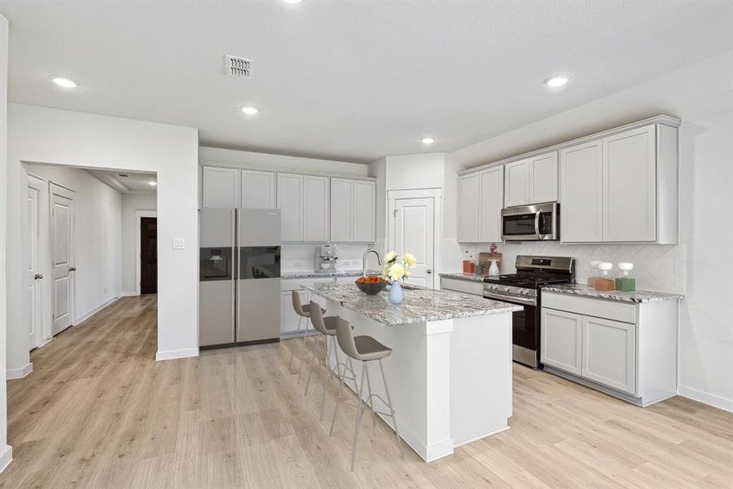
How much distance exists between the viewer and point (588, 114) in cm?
349

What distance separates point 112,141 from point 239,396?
117 inches

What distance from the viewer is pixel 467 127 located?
4.23 m

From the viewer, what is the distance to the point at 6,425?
7.90 ft

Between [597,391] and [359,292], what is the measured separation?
7.52 feet

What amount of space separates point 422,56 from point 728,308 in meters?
3.06

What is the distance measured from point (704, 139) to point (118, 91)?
4993mm

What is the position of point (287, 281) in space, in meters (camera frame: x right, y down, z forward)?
(-1.10, 0.52, 5.11)

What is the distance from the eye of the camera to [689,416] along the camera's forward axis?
2775mm

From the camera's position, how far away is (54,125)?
3629 mm

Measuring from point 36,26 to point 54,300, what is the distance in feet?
13.5

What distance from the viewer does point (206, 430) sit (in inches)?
102

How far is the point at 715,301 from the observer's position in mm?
2918

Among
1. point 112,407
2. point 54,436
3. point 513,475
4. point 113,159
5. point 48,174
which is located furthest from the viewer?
point 48,174

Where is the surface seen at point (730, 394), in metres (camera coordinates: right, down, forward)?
(2.83, 1.17, 2.84)

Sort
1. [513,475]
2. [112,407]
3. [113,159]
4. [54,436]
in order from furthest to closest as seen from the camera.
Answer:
1. [113,159]
2. [112,407]
3. [54,436]
4. [513,475]

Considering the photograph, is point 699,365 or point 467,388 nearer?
point 467,388

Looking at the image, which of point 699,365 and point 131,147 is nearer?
point 699,365

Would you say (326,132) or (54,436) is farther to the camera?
(326,132)

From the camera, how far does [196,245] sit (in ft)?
13.8

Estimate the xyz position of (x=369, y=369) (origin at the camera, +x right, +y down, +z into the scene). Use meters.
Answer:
(0.02, 1.02, 2.97)

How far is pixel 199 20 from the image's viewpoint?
221 cm

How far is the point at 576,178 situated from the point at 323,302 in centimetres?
321
